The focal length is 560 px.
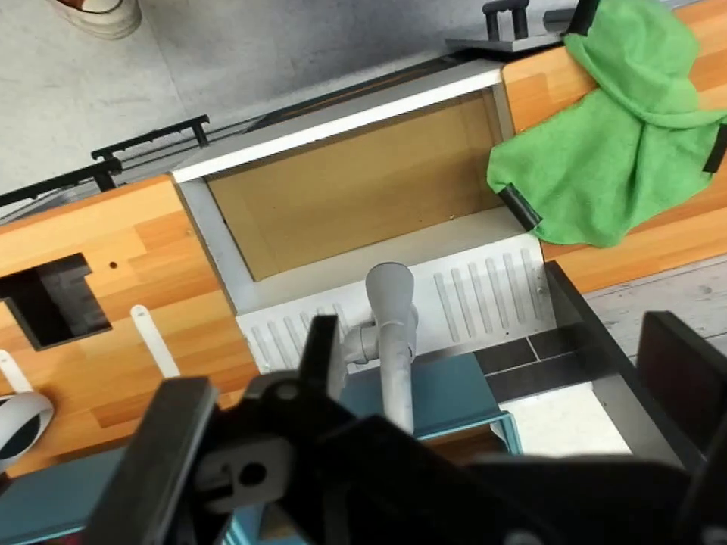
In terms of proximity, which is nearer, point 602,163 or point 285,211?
point 602,163

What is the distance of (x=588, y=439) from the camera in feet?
1.612

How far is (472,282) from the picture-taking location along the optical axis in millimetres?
576

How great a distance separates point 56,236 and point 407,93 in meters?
0.383

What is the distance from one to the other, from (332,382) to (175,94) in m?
1.097

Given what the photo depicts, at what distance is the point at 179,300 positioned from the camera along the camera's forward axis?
0.611 meters

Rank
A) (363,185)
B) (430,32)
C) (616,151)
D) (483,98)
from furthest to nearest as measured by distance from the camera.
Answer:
(430,32)
(363,185)
(483,98)
(616,151)

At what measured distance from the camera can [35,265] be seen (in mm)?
599

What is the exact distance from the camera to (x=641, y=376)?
0.513 feet

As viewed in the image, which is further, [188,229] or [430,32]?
[430,32]

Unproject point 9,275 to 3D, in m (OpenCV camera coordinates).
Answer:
(-0.378, 0.004, 0.621)

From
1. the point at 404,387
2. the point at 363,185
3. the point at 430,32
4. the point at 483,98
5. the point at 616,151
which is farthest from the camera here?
the point at 430,32

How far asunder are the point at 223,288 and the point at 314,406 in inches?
20.43

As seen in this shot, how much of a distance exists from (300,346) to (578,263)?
31.4 centimetres

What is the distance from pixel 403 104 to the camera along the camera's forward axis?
0.526 metres

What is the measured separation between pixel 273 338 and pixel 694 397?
53.1cm

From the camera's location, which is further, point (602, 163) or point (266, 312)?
point (266, 312)

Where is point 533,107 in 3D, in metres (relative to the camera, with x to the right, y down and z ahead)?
(0.155, -0.150, 0.498)

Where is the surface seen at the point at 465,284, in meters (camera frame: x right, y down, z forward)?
(0.107, 0.013, 0.577)

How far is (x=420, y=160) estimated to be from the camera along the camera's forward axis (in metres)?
0.625

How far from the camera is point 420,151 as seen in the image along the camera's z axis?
621mm

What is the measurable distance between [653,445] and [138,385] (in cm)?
54.0

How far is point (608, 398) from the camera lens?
442 millimetres
